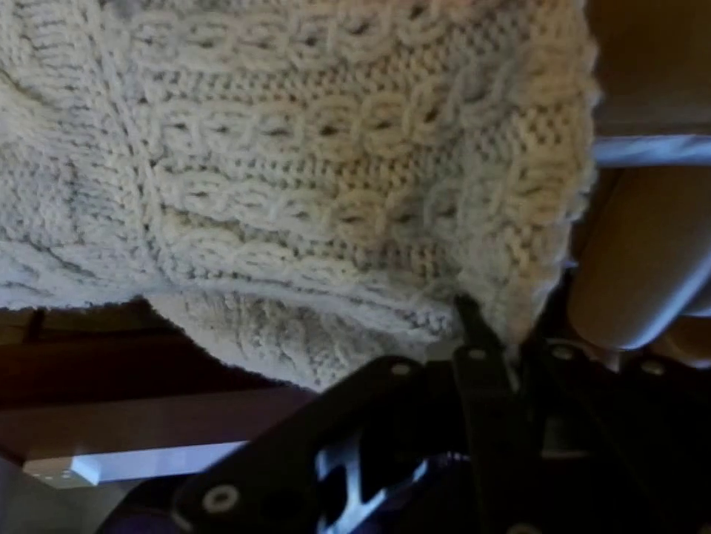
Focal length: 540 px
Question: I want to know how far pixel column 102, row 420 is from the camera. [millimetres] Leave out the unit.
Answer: 1377

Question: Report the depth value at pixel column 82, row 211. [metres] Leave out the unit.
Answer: 0.201

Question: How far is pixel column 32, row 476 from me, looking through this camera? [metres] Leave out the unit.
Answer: 1.615

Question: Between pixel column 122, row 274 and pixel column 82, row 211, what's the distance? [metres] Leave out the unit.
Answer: 0.026

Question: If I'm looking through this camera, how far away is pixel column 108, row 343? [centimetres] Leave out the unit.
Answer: 139.3

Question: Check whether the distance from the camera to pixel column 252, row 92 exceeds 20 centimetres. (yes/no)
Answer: no

